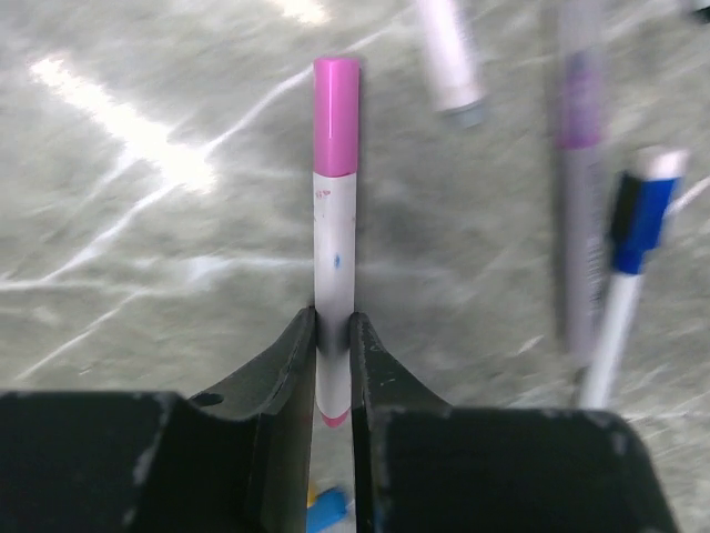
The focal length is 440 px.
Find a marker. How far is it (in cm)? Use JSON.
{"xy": [336, 121], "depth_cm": 11.3}
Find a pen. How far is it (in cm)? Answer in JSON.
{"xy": [580, 16], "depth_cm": 11.9}
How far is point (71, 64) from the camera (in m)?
0.12
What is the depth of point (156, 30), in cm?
11.4
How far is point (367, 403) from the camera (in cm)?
7.4
